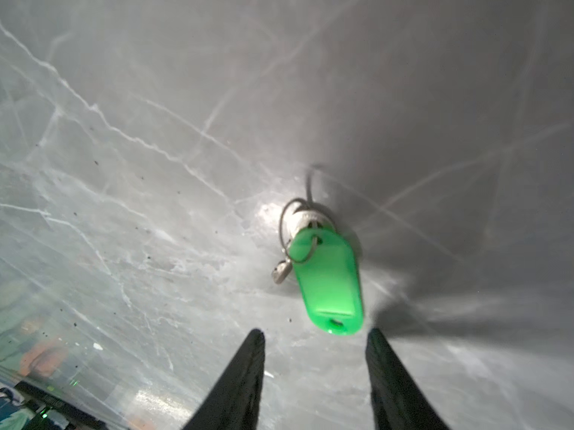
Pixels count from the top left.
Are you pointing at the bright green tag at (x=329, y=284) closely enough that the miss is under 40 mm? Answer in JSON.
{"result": true}
